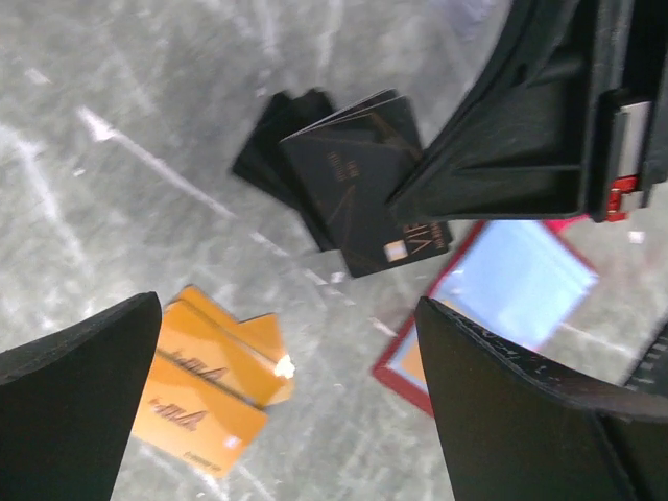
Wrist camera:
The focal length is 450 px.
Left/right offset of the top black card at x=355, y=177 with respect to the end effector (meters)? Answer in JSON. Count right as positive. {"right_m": 0.029}
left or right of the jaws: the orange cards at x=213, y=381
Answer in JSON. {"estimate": "left"}
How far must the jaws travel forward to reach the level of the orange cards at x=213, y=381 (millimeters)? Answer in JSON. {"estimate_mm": 31}
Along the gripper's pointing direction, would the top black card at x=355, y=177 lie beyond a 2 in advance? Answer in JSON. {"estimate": true}
